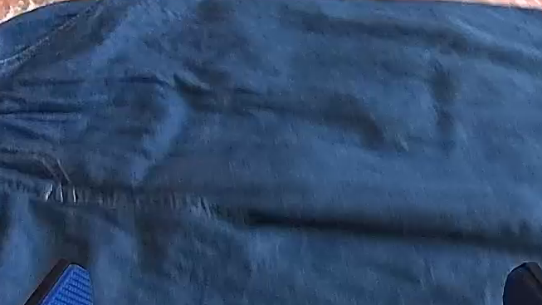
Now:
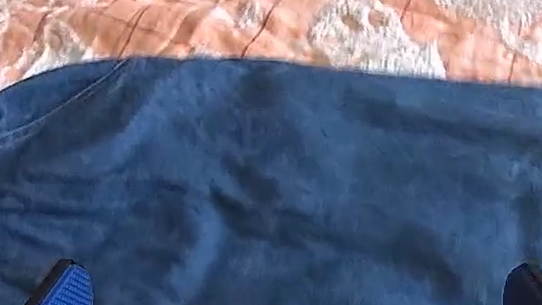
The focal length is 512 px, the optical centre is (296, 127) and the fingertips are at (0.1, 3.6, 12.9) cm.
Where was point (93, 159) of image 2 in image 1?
[77, 67]
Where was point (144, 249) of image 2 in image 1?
[121, 129]
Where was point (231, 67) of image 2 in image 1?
out of view
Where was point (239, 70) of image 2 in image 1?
out of view
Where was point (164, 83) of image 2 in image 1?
[135, 9]
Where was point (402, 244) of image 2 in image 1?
[331, 109]
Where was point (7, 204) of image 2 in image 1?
[5, 107]
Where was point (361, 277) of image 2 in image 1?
[299, 131]
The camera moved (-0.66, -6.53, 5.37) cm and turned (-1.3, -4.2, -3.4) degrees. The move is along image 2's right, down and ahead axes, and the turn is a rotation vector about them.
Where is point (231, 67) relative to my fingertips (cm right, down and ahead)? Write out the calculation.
Same point in image 1: out of view, so can't triangulate
Depth by eye ≈ 27.9 cm
Right of the camera = (x - centre x) * depth / focal length = (231 - 296) * 27.9 / 512 = -3.5 cm
Down from the camera = (y - centre y) * depth / focal length = (67 - 127) * 27.9 / 512 = -3.3 cm
Offset = (right, down, depth) - fingertips = (-3.5, -3.3, 27.9) - (0.1, 3.6, 12.9) = (-3.6, -6.9, 15.0) cm
Is that point where the fingertips would close? no
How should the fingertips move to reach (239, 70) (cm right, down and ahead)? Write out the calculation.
Same point in image 1: out of view, so can't triangulate
Depth by eye ≈ 27.8 cm
Right of the camera = (x - centre x) * depth / focal length = (239 - 296) * 27.8 / 512 = -3.1 cm
Down from the camera = (y - centre y) * depth / focal length = (70 - 127) * 27.8 / 512 = -3.1 cm
Offset = (right, down, depth) - fingertips = (-3.1, -3.1, 27.8) - (0.1, 3.6, 12.9) = (-3.2, -6.7, 14.9) cm
Is that point where the fingertips would close? no
